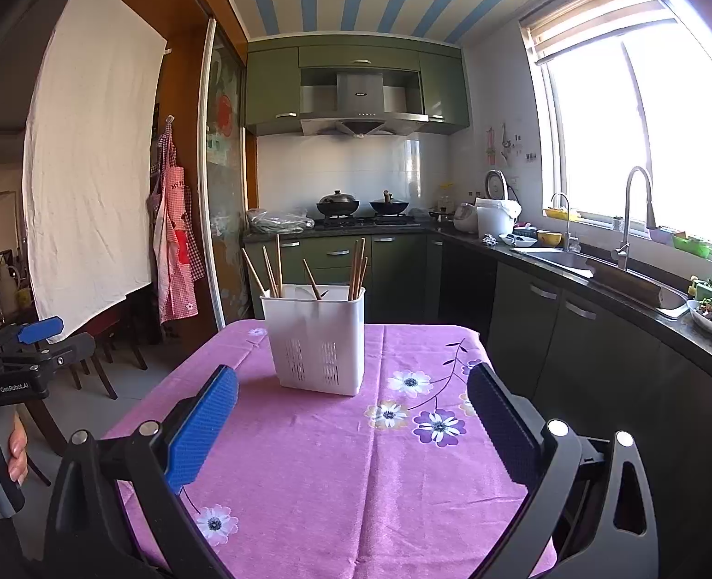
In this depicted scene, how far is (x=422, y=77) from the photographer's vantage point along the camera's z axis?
5.692ft

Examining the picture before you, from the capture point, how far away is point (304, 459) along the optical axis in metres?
0.29

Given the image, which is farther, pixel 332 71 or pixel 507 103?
pixel 332 71

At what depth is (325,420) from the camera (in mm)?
361

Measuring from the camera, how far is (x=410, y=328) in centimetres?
62.5

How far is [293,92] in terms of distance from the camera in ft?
5.54

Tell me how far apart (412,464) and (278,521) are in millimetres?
164

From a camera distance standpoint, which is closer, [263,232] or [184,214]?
[184,214]

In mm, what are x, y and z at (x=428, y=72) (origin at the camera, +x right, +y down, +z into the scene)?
(592, -1731, 1722)

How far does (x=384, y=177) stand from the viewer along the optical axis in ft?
7.65

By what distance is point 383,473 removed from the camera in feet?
0.89

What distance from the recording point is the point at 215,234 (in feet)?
4.54

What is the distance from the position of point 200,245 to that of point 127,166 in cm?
56.7

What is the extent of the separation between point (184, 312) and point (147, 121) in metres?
1.05

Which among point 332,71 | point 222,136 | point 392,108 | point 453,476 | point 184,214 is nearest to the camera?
point 453,476

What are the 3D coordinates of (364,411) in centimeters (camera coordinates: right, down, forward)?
(1.3, 17.4, 37.9)

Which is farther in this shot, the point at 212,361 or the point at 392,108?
the point at 392,108

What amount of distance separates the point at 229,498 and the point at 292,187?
2.34 m

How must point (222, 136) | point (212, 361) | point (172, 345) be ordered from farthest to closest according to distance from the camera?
1. point (172, 345)
2. point (222, 136)
3. point (212, 361)

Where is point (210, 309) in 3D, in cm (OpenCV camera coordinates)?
(-76.2, 10.6, 134.5)

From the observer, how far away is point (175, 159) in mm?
1133

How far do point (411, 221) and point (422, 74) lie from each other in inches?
49.29

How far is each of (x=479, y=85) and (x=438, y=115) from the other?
1.534 feet
